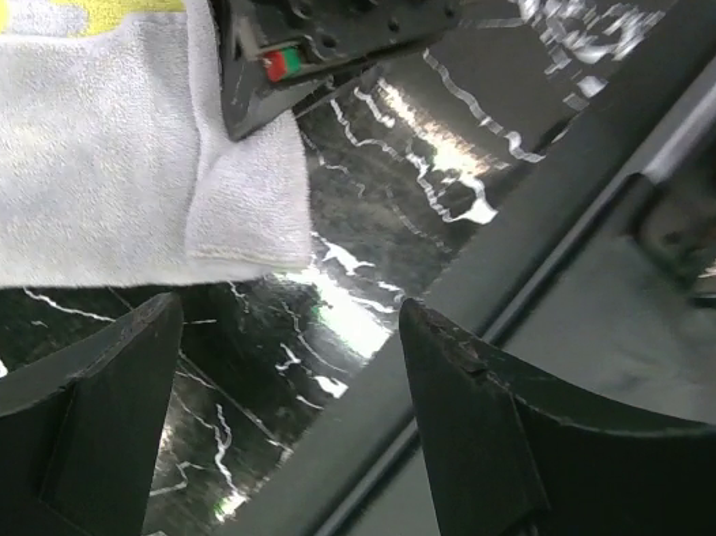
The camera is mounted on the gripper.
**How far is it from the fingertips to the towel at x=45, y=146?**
I estimate 140 mm.

